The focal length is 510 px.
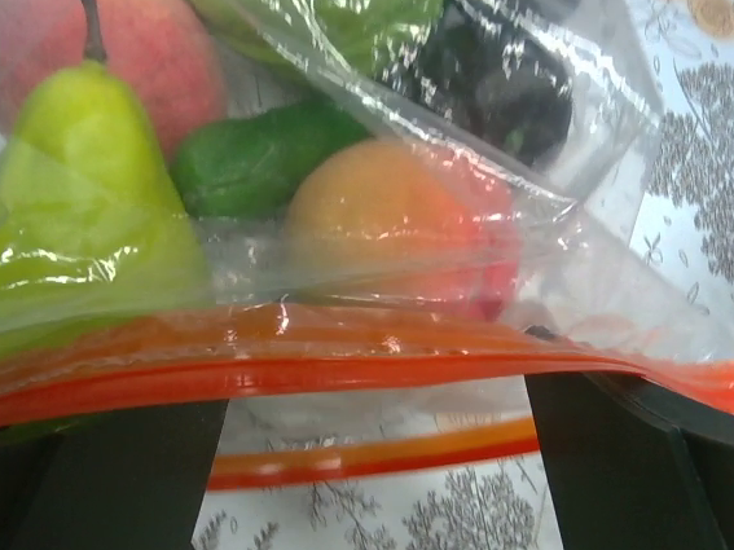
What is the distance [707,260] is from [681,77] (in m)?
0.096

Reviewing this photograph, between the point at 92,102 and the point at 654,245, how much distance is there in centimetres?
23.6

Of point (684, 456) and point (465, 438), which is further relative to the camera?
point (465, 438)

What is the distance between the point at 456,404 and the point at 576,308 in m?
0.069

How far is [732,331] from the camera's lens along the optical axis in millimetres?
235

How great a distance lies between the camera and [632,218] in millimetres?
236

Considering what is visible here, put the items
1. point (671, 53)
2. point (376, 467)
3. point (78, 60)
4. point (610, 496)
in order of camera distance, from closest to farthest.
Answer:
point (610, 496), point (78, 60), point (376, 467), point (671, 53)

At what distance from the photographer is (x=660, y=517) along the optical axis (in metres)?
0.073

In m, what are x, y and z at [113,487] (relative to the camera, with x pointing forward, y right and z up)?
(0.084, -0.042, -0.035)

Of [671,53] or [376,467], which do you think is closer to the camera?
[376,467]

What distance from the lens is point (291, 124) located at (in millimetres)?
179

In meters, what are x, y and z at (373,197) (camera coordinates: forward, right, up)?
(0.172, 0.002, 0.026)

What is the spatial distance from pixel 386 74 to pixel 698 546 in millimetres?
164

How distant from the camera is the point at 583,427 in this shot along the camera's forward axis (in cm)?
10.3

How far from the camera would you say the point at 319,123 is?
181mm

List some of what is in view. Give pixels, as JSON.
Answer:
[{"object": "orange-red zip strip", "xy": [356, 372]}]

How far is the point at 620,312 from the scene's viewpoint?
0.745 feet

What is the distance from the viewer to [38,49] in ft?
0.513
